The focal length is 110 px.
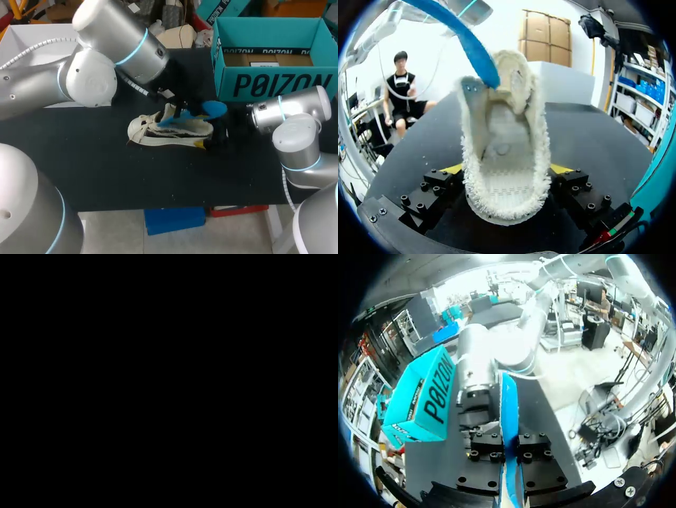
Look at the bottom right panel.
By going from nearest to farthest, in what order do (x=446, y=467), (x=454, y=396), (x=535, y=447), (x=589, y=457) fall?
1. (x=535, y=447)
2. (x=446, y=467)
3. (x=454, y=396)
4. (x=589, y=457)

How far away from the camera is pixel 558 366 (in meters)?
1.439

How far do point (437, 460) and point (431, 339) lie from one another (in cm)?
177.6

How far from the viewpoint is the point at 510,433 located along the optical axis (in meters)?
0.090

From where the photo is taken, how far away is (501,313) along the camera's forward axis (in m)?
1.154

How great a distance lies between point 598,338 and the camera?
1415 mm

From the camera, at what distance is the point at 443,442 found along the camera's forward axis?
0.292 m

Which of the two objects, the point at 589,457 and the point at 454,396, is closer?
the point at 454,396

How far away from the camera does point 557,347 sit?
5.336 feet

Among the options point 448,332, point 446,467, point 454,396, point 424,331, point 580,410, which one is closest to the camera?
point 446,467

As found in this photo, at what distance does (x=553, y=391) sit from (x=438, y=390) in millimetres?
1136

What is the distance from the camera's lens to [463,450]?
27.4 centimetres

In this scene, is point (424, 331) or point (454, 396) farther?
point (424, 331)

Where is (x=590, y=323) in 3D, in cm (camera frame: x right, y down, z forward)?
(132.9, -100.0, 126.9)

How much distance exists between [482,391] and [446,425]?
223 millimetres

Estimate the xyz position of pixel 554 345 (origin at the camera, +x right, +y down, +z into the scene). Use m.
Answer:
(0.721, -0.628, 1.639)

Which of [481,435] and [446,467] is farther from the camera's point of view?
[446,467]

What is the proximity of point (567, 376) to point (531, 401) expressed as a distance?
1171 mm

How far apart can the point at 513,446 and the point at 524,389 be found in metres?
0.310

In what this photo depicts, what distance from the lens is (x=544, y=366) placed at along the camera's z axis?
1.471m

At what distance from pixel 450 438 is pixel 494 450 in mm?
323

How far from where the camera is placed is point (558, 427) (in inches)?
11.32

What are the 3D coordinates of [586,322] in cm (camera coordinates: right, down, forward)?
(129.6, -103.1, 133.0)
